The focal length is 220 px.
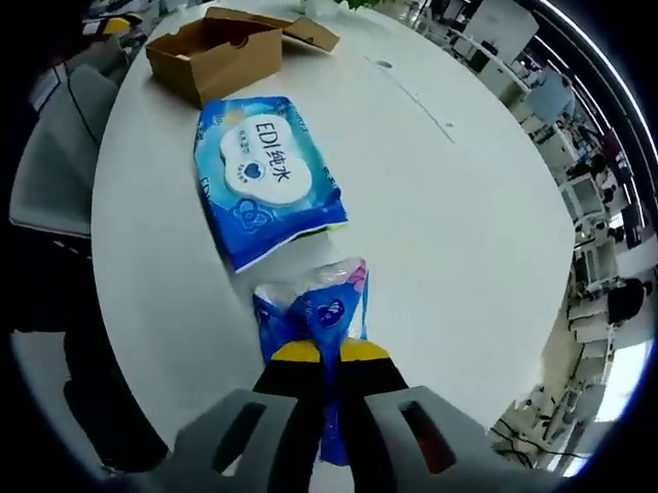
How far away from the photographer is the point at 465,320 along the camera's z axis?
0.215 metres

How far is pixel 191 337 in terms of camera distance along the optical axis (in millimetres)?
156

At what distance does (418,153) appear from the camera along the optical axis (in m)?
0.273

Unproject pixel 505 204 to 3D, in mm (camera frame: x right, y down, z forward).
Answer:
(320, -70, 296)

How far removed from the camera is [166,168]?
7.66 inches

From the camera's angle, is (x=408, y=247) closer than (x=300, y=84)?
Yes

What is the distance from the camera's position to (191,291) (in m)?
0.169

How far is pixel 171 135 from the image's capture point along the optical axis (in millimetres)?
208

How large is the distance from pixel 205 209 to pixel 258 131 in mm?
94

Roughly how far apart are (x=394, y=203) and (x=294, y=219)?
0.415 feet

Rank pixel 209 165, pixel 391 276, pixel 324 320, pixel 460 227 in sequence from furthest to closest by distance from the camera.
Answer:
pixel 460 227 → pixel 391 276 → pixel 209 165 → pixel 324 320

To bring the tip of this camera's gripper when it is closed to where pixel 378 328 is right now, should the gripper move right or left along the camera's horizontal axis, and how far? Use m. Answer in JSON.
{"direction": "right", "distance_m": 0.036}

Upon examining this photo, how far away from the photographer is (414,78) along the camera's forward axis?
0.361m

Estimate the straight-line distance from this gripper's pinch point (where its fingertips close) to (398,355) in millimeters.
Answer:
103

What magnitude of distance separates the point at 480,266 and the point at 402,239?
0.432 feet

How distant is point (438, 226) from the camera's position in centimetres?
24.2

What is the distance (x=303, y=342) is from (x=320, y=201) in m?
0.114

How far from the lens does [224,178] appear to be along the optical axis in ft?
0.532

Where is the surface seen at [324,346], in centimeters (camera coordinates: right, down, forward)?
(-0.3, 5.0, 9.6)

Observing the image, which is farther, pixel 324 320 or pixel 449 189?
pixel 449 189

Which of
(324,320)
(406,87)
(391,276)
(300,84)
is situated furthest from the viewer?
(406,87)

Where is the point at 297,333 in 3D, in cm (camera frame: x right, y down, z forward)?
(-2.0, 5.6, 12.5)

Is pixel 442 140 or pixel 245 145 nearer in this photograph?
pixel 245 145

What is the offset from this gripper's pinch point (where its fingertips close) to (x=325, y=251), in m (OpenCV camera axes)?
(-0.015, -0.048, 0.078)

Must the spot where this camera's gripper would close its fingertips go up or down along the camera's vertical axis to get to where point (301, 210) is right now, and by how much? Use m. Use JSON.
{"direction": "up", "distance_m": 0.082}

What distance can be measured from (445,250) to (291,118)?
0.754 feet

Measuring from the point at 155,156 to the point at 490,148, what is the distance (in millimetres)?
602
